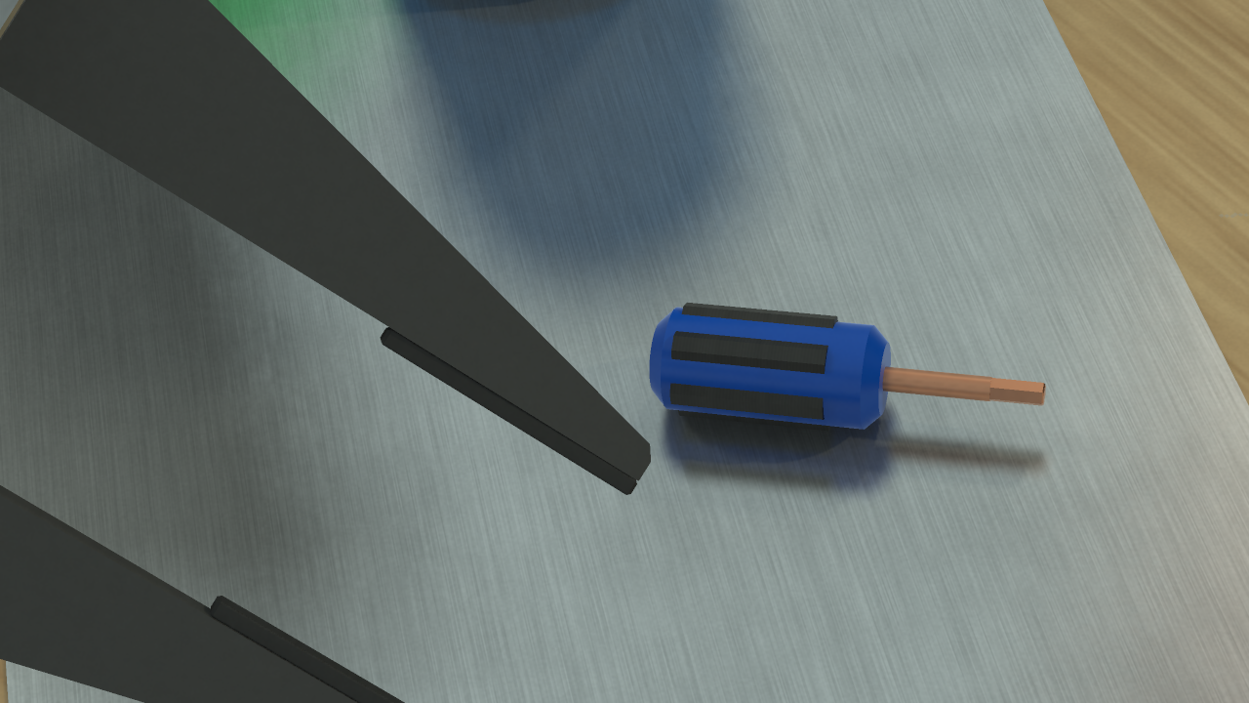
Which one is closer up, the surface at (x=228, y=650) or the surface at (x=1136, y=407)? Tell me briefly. Going with the surface at (x=228, y=650).
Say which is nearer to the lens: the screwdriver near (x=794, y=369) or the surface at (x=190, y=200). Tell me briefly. The surface at (x=190, y=200), it seems.
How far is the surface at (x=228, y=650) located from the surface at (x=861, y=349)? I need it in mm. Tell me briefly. 169 millimeters
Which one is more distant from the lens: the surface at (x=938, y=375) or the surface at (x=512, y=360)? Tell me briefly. Farther: the surface at (x=938, y=375)
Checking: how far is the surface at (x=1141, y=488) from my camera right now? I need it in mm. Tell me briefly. Approximately 446 millimeters.
